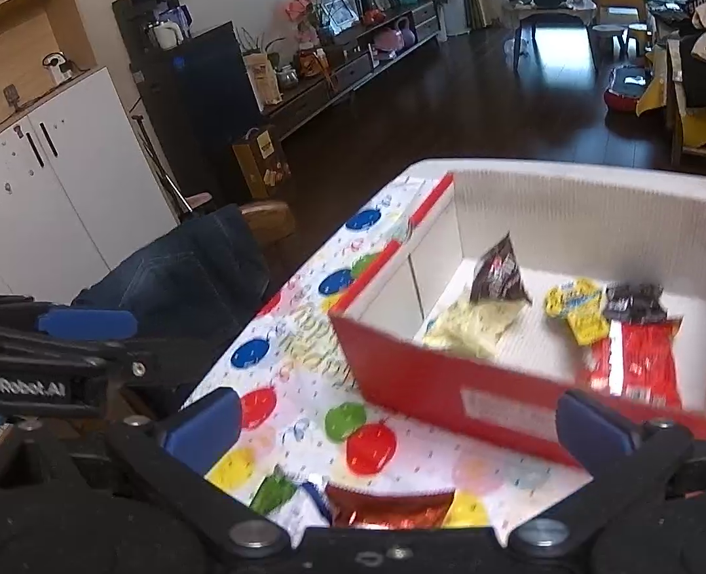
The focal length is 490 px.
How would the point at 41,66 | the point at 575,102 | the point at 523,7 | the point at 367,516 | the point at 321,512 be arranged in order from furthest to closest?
the point at 523,7 → the point at 575,102 → the point at 41,66 → the point at 321,512 → the point at 367,516

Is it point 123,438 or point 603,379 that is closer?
point 123,438

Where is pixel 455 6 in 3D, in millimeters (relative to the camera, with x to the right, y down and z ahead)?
(931, -2708, 4078)

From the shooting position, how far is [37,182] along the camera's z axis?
1541mm

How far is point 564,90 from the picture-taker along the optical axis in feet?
8.710

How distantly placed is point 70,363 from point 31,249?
1.831m

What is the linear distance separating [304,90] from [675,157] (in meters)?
2.032

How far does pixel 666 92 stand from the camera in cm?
159.6

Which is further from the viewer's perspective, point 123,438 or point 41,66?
point 41,66

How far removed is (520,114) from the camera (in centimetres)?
250.8

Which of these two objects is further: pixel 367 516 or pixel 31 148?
pixel 31 148

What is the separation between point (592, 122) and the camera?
2248 mm

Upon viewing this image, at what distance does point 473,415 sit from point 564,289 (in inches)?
6.71

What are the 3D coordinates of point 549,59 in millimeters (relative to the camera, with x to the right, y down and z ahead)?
(1443, -1723, 3178)

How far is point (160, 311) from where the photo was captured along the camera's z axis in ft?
2.044

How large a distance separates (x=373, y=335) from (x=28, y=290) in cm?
179.3

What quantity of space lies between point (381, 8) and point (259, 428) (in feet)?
13.271

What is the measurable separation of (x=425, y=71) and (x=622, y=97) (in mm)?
1751

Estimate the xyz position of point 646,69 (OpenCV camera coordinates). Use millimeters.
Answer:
(1762, -1341, 2369)

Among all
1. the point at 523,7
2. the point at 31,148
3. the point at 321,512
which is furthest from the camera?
the point at 523,7

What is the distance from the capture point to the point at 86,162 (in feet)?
5.598

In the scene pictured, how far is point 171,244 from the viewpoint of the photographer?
655 millimetres

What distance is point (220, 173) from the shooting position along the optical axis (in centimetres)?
235.6
